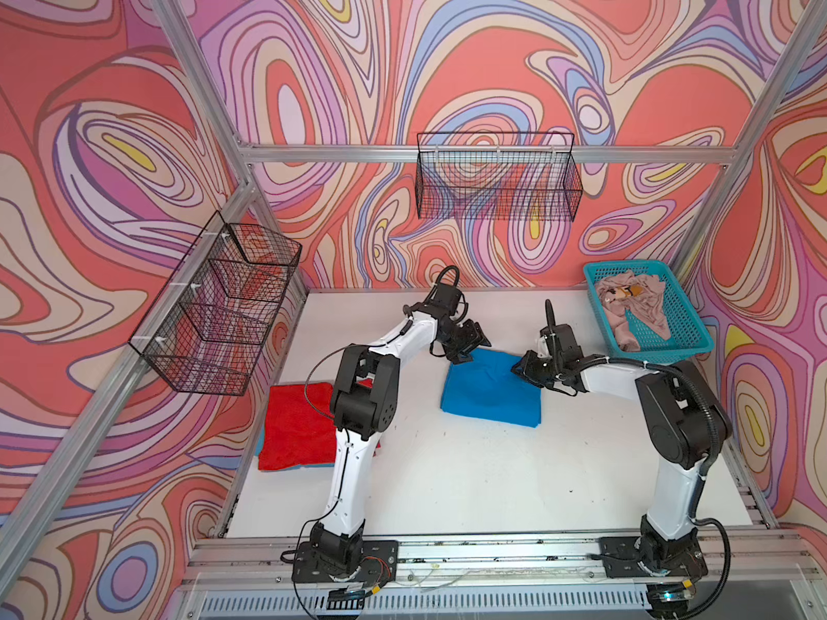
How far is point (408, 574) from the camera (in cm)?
73.2
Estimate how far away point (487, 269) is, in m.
1.238
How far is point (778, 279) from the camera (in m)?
0.818
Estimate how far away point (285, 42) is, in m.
0.773
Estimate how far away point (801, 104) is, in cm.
77.5
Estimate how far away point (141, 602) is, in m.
0.635
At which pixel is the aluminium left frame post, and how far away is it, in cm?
(124, 378), 58.5 cm
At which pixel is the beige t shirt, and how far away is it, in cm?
(643, 295), 116.8 cm
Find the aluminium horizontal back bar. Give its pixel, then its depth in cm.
(249, 154), 90.7 cm
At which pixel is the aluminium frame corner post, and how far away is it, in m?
(814, 14), 0.720 m
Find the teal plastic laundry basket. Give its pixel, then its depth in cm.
(645, 311), 117.5 cm
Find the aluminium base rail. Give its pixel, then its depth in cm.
(436, 578), 73.8 cm
